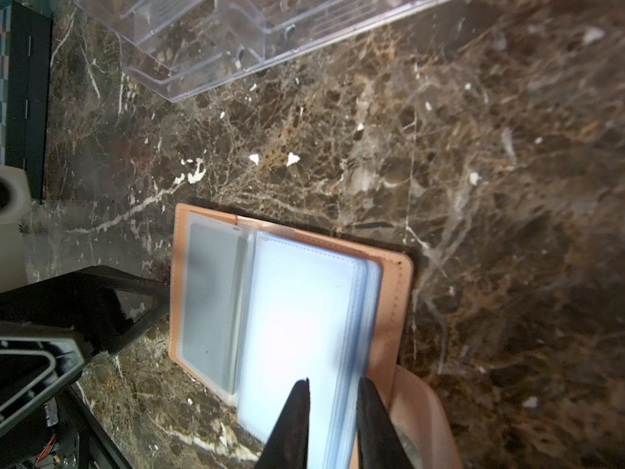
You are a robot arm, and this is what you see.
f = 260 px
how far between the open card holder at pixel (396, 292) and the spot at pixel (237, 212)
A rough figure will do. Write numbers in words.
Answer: ten centimetres
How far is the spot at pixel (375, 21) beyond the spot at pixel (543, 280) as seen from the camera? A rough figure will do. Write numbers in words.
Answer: three centimetres
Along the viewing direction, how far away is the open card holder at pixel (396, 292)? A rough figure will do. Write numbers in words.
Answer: ten centimetres
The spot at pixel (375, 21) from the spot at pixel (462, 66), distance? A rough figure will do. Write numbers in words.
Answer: four centimetres
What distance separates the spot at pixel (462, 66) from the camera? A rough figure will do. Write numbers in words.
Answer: nine centimetres
